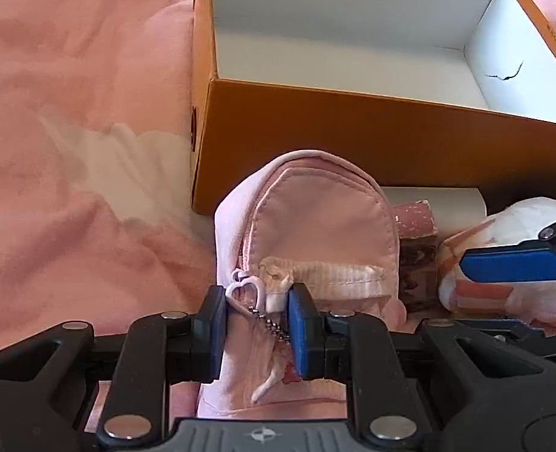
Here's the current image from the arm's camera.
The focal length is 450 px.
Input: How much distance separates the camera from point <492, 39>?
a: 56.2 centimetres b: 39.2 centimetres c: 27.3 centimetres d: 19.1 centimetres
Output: b
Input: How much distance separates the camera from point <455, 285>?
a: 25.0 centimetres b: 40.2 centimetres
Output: a
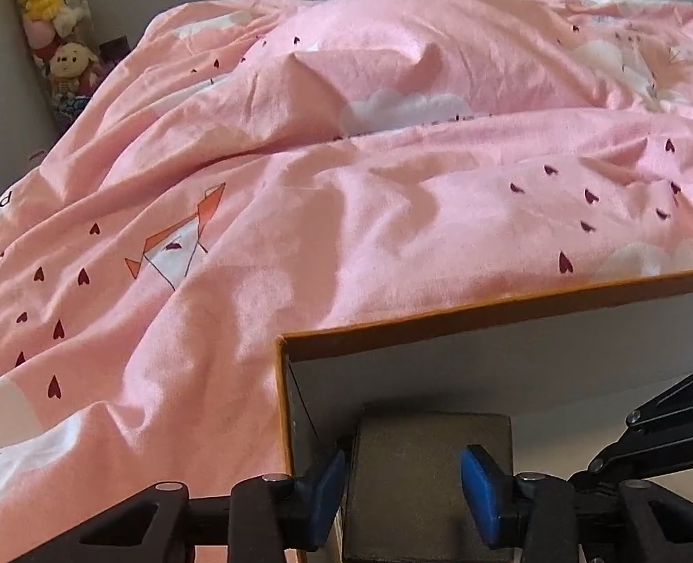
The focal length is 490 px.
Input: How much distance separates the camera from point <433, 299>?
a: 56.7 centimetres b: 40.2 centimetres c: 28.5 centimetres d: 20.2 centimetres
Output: c
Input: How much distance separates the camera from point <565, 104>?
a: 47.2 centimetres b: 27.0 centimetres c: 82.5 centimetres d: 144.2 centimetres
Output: a
